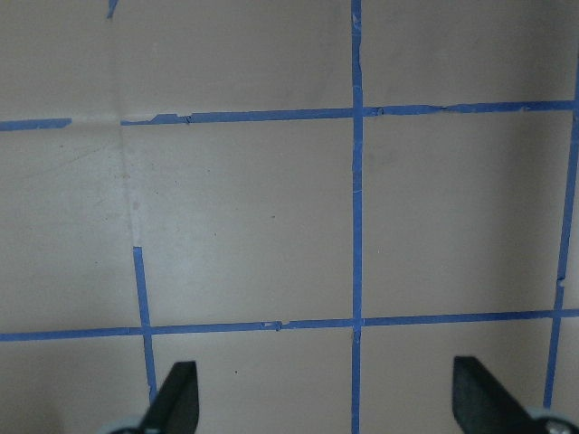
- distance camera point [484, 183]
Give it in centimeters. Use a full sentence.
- The z-distance from the camera to point [484, 183] is 46.6 centimeters.
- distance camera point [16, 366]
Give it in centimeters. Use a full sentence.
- The z-distance from the camera to point [16, 366] is 49.8 centimeters.
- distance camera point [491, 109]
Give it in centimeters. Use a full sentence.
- The z-distance from the camera to point [491, 109] is 45.0 centimeters.
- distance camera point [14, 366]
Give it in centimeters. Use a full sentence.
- The z-distance from the camera to point [14, 366] is 49.8 centimeters.
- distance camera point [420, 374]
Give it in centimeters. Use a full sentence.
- The z-distance from the camera to point [420, 374] is 51.2 centimeters.
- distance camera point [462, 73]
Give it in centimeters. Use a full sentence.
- The z-distance from the camera to point [462, 73] is 44.1 centimeters.
